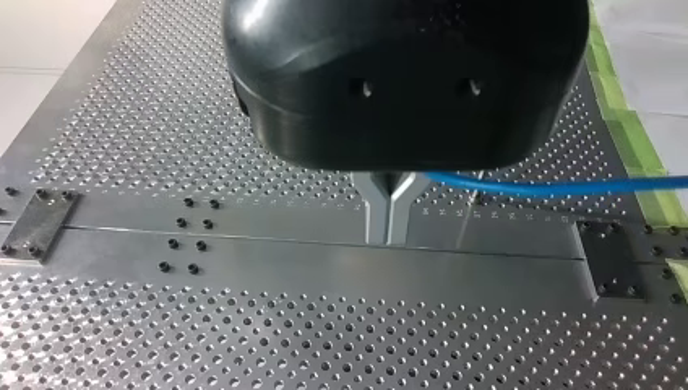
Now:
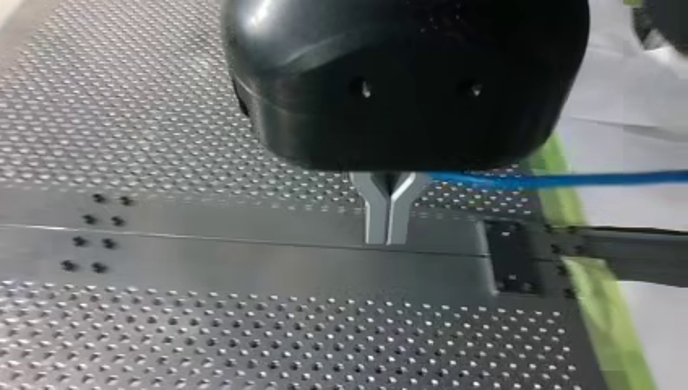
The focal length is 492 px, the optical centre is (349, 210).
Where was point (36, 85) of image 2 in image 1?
[123, 94]
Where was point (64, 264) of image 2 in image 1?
[162, 265]
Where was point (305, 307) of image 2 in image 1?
[397, 311]
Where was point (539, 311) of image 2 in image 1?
[646, 317]
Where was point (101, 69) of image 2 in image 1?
[182, 76]
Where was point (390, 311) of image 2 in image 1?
[485, 316]
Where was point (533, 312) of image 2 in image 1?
[639, 319]
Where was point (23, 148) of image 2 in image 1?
[115, 155]
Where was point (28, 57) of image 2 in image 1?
[115, 68]
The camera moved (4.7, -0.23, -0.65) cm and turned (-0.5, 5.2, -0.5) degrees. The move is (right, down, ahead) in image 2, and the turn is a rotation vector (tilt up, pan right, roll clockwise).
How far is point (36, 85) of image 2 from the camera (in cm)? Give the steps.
In image 1: (123, 94)
Lens distortion: small
Without the rotation = (123, 94) rotated by (0.5, -5.2, 0.5) degrees = (67, 82)
Shift in x = 67 - 36 = 31 px
Pixels from centre = 67 - 349 = -282 px
Depth = (focal length * move right - pixels from centre * move ahead) / shift = (492 * 4.7 - (-282) * (-0.65)) / 31 = (2312.4 - 183.3) / 31 = 2129.1 / 31 = 68.7 cm
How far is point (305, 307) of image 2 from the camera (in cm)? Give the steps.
In image 1: (397, 311)
Lens distortion: small
Without the rotation = (397, 311) rotated by (0.5, -5.2, 0.5) degrees = (351, 306)
Shift in x = 351 - 305 = 46 px
Pixels from centre = 351 - 349 = 2 px
Depth = (focal length * move right - pixels from centre * move ahead) / shift = (492 * 4.7 - 2 * (-0.65)) / 46 = (2312.4 - (-1.3)) / 46 = 2313.7 / 46 = 50.3 cm
